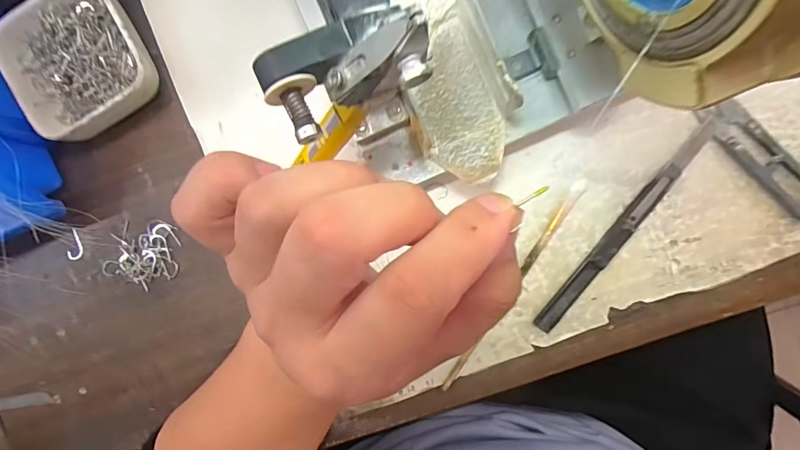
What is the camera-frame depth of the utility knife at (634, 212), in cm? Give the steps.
Opposite edges: (712, 119), (540, 329)
Real span across the line of sight ≈ 16.6 cm
Apparent span = √((712 - 540)² + (329 - 119)²) = 271 px
Focal length ≈ 420 px
Distance from the camera = focal length × real span / apparent span = 420 × 16.6 / 271 = 25.7 cm
